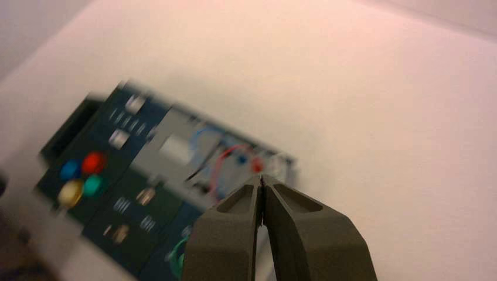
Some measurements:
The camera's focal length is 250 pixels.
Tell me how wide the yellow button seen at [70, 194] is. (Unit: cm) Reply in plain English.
That'd be about 3.0 centimeters.
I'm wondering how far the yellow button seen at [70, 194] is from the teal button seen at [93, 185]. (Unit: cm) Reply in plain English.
Close to 3.4 centimeters.
